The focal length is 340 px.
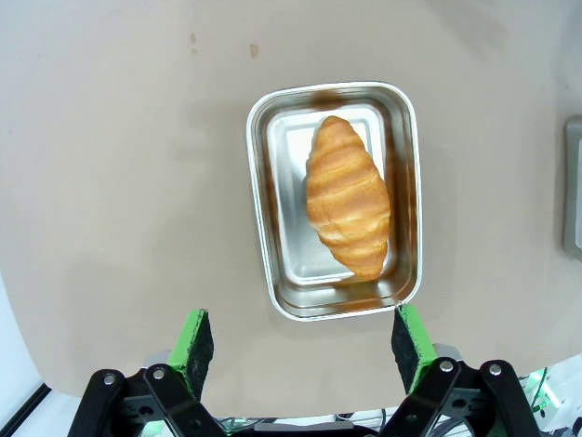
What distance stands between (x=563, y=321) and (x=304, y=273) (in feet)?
1.246

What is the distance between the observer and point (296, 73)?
0.278 meters

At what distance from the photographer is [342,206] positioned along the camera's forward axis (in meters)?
0.259

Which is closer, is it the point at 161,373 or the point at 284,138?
the point at 161,373

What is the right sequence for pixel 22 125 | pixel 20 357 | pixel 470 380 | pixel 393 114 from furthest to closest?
pixel 20 357 → pixel 22 125 → pixel 393 114 → pixel 470 380

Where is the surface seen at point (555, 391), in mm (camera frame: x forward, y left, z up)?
(483, -562, -366)

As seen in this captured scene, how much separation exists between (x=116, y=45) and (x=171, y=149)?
0.124 m

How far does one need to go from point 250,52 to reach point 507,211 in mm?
301

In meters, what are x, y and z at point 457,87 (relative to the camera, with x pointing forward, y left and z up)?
(0.278, -0.159, 0.125)

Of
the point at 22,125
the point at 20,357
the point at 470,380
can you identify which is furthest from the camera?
the point at 20,357

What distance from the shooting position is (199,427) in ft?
0.227

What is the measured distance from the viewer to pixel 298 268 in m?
0.320

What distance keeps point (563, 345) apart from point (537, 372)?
262 mm

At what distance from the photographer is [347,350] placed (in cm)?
34.4

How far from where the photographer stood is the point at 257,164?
253 millimetres

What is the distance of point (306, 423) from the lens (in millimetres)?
535

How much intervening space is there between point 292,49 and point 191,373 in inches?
10.50

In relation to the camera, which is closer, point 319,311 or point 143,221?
point 319,311

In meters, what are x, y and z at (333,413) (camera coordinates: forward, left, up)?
(0.368, -0.053, -0.241)

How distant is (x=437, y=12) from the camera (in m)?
0.260

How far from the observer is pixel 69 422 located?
1.064 metres

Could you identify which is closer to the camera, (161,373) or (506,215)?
(161,373)

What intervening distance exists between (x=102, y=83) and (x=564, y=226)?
53.4 cm
